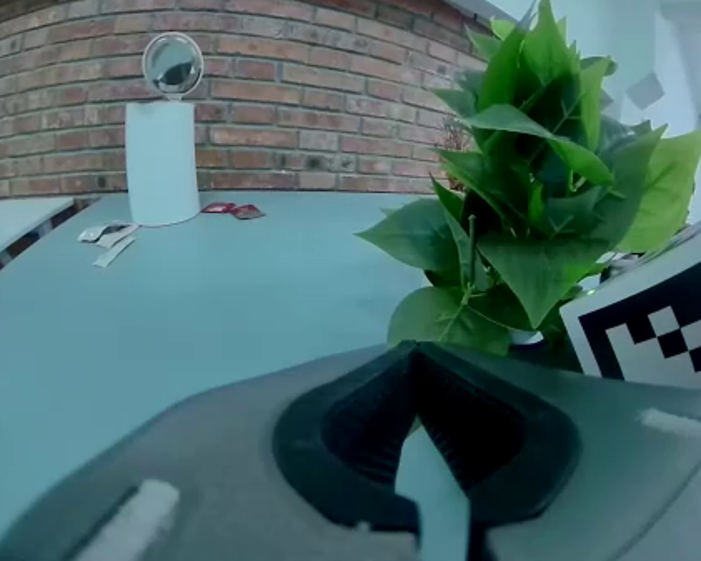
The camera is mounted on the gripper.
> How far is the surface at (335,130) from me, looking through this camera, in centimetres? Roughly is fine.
63
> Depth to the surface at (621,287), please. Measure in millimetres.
57
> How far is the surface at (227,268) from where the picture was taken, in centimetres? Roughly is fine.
33
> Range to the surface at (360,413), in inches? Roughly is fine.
3
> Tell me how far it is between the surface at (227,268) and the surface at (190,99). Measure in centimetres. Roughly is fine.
51
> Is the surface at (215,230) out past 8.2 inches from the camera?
Yes
